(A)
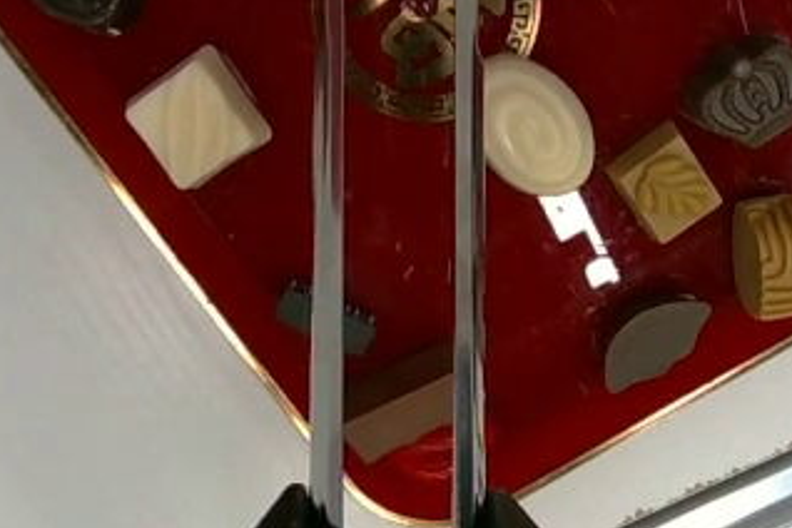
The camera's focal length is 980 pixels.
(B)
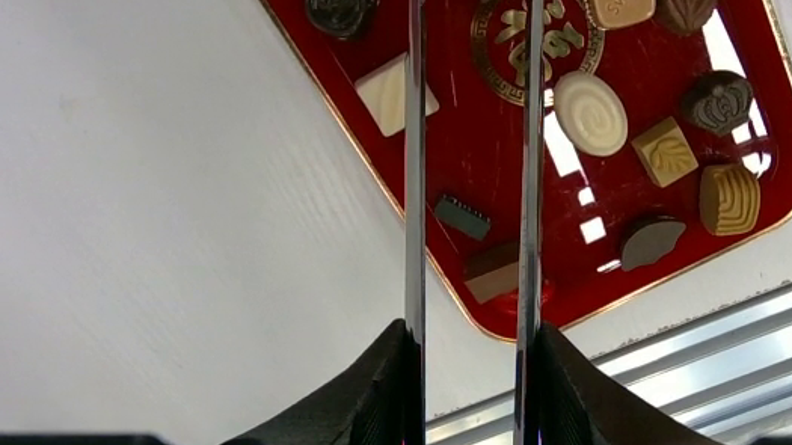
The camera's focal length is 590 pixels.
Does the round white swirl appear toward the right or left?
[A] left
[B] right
[B]
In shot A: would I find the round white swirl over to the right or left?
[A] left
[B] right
[B]
